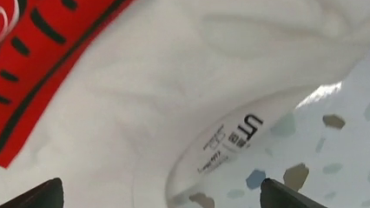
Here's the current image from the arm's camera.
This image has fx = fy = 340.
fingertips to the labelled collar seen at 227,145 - 3 in.
